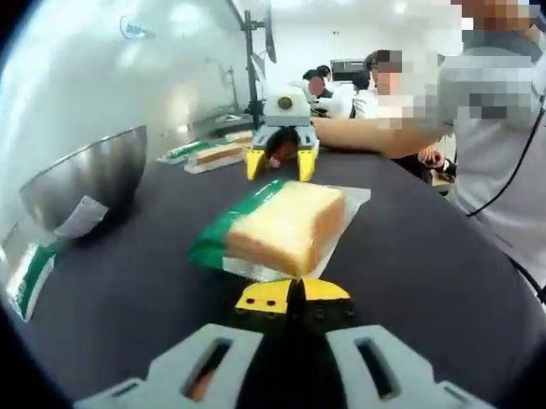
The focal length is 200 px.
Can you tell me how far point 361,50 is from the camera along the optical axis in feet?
8.387

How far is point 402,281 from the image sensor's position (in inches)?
4.55

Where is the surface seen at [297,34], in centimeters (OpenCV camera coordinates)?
(37.5, -306.4, 255.1)

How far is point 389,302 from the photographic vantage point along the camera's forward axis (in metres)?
0.104

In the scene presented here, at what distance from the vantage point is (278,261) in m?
0.121

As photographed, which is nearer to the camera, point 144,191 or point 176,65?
point 144,191

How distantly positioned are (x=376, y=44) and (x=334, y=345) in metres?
4.317

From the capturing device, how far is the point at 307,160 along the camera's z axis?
9.77 inches

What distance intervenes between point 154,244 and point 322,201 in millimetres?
190

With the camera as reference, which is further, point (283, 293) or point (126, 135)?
point (126, 135)

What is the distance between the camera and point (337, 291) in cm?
9.1

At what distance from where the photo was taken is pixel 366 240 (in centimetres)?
16.4

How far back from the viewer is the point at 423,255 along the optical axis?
0.427 feet

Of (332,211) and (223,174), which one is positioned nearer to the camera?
(332,211)

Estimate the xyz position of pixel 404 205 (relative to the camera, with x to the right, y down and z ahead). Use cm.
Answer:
(15.8, 0.3, 20.1)

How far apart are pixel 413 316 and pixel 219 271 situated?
0.499 ft

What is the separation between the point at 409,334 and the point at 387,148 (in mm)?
390

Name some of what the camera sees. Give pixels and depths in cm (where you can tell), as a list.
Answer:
- steel bowl (90, 177)
- person (516, 138)
- dark table (142, 297): 12.9 cm
